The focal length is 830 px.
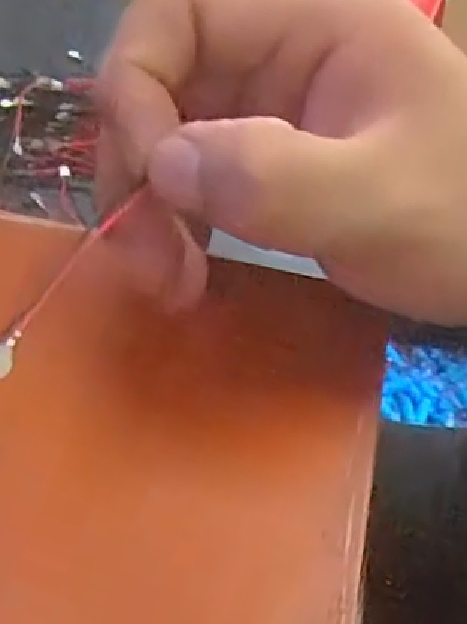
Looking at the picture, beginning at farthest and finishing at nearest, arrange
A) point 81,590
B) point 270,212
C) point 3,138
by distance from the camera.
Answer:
point 3,138 > point 81,590 > point 270,212

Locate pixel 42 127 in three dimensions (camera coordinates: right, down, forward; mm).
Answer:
(-93, -90, 407)

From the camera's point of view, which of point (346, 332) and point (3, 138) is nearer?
point (346, 332)

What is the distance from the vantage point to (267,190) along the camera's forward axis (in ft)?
0.492

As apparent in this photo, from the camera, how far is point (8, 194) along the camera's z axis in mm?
386

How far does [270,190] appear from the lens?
15.0 centimetres

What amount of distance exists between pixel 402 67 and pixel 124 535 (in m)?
0.120

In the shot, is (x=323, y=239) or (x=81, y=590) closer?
(x=323, y=239)

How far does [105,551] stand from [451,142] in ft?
0.387

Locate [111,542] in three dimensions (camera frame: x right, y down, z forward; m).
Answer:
(-0.028, 0.052, 0.193)

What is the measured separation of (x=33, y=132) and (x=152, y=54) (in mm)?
254

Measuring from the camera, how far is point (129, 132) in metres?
0.171

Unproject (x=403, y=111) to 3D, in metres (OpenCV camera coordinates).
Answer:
(0.034, -0.040, 0.163)

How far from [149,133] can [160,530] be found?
9.1 centimetres

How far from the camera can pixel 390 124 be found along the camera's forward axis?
6.37 inches

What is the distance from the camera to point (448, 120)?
0.548ft

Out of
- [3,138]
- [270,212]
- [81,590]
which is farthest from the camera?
[3,138]

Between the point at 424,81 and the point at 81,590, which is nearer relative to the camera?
the point at 424,81

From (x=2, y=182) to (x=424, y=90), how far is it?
0.268 meters

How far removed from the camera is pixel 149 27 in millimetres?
165

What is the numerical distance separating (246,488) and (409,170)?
8.7 cm

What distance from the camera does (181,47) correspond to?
0.170 m

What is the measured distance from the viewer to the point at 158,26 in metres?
0.166
